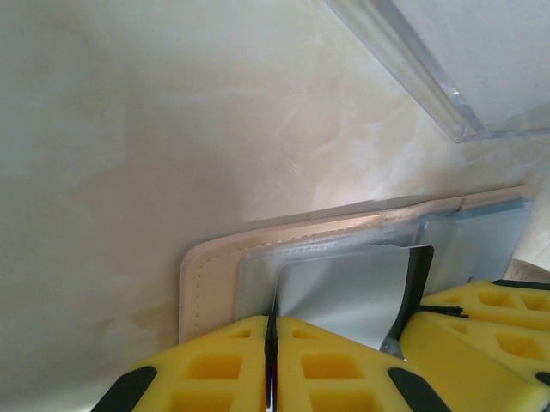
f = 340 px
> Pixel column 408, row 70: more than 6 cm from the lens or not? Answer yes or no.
Yes
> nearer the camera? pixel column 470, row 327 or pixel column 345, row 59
Pixel column 345, row 59
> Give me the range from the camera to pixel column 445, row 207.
Roughly 11.8 cm
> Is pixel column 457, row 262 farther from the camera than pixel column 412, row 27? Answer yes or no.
Yes
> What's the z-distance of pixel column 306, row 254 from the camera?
Roughly 8.8 cm
